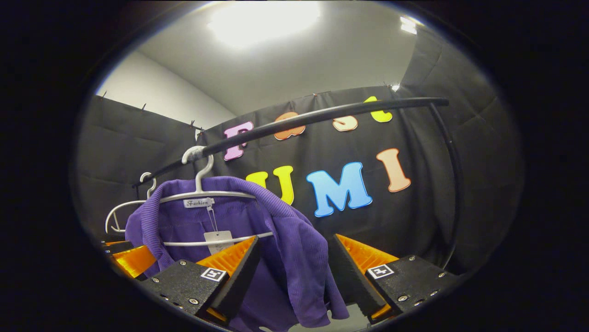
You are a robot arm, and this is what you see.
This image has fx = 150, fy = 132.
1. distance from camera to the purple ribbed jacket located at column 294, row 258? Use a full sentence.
The distance between the lens and the purple ribbed jacket located at column 294, row 258 is 19.3 cm.
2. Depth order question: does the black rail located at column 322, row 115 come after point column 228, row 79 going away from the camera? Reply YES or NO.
NO
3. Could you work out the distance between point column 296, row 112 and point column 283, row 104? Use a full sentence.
From point column 296, row 112 to point column 283, row 104 it is 16.8 cm.
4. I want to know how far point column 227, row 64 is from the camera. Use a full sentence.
Point column 227, row 64 has a depth from the camera of 137.2 cm.
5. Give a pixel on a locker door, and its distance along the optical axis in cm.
I don't see any locker door in this image.
